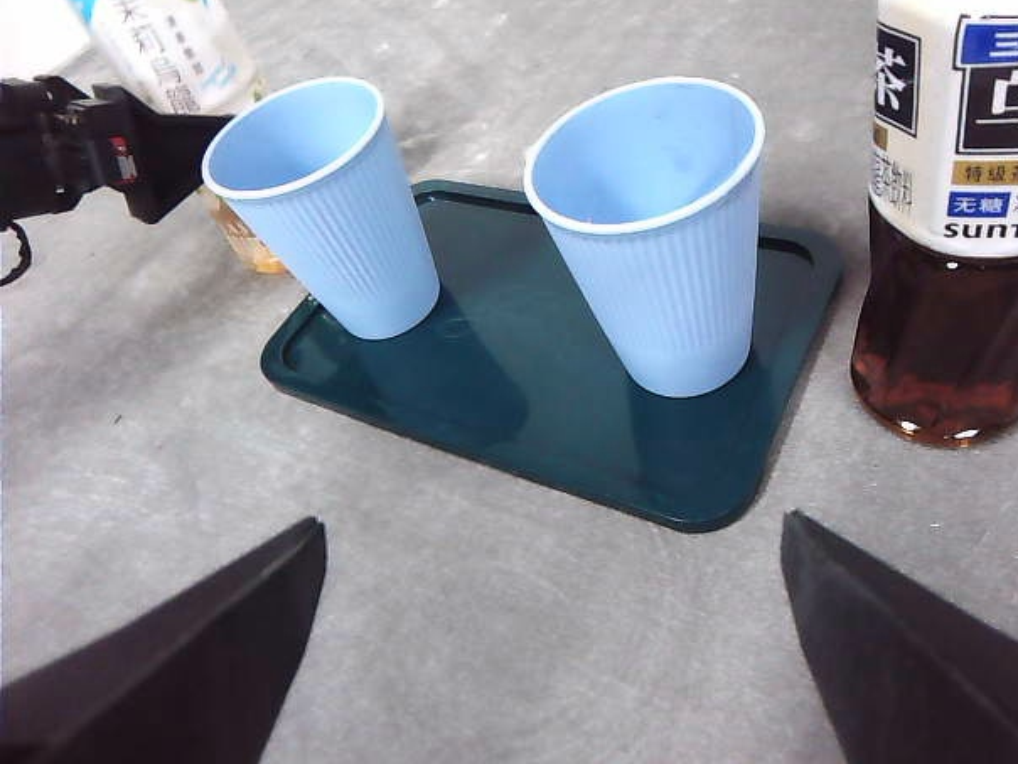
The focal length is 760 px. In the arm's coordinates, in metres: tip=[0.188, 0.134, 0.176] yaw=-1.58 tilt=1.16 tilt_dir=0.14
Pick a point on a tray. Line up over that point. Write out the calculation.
Tray: pixel (508, 380)
Where the gripper would land: below the picture
Offset right in the picture ~ -0.072 m
Offset up in the picture ~ 0.177 m
Picture right, in the arm's axes = (cos(yaw), sin(yaw)) = (cos(-1.58), sin(-1.58)) = (-0.009, -1.000)
Picture up, in the arm's axes = (-sin(yaw), cos(yaw)) = (1.000, -0.009)
Move = offset right * picture right + offset up * picture up = -0.072 * (-0.009, -1.000) + 0.177 * (1.000, -0.009) = (0.178, 0.070) m
Target = tip + move = (0.188, 0.134) + (0.178, 0.070) = (0.366, 0.204) m
Distance to move = sqrt(0.178**2 + 0.070**2) = 0.191 m
Already lined up (within 0.02 m)? 0.191 >= 0.02, so no
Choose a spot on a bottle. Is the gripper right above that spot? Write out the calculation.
Bottle: pixel (975, 127)
Where the gripper would land: below the picture
Offset right in the picture ~ 0.100 m
Offset up in the picture ~ 0.105 m
Picture right, in the arm's axes = (cos(yaw), sin(yaw)) = (cos(-1.58), sin(-1.58)) = (-0.009, -1.000)
Picture up, in the arm's axes = (-sin(yaw), cos(yaw)) = (1.000, -0.009)
Move = offset right * picture right + offset up * picture up = 0.100 * (-0.009, -1.000) + 0.105 * (1.000, -0.009) = (0.104, -0.101) m
Target = tip + move = (0.188, 0.134) + (0.104, -0.101) = (0.292, 0.033) m
Distance to move = sqrt(0.104**2 + (-0.101)**2) = 0.145 m
Lined up (within 0.02 m)? 0.145 >= 0.02, so no
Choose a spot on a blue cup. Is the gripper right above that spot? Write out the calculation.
Blue cup: pixel (321, 139)
Where the gripper would land: below the picture
Offset right in the picture ~ -0.137 m
Offset up in the picture ~ 0.270 m
Picture right, in the arm's axes = (cos(yaw), sin(yaw)) = (cos(-1.58), sin(-1.58)) = (-0.009, -1.000)
Picture up, in the arm's axes = (-sin(yaw), cos(yaw)) = (1.000, -0.009)
Move = offset right * picture right + offset up * picture up = -0.137 * (-0.009, -1.000) + 0.270 * (1.000, -0.009) = (0.271, 0.135) m
Target = tip + move = (0.188, 0.134) + (0.271, 0.135) = (0.459, 0.269) m
Distance to move = sqrt(0.271**2 + 0.135**2) = 0.303 m
Lined up (within 0.02 m)? 0.303 >= 0.02, so no
